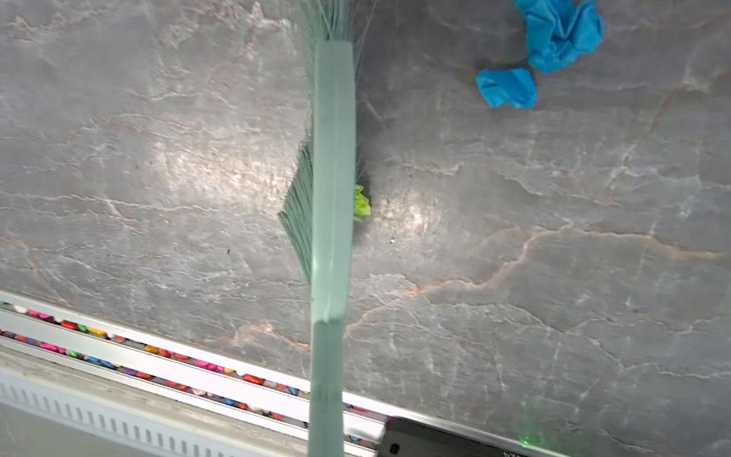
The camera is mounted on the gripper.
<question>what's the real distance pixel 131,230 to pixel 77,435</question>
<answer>about 23.6 cm</answer>
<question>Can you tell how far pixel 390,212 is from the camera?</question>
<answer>about 21.4 cm</answer>
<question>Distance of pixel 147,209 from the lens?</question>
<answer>about 23.1 cm</answer>
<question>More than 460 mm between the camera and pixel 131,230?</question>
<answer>no</answer>
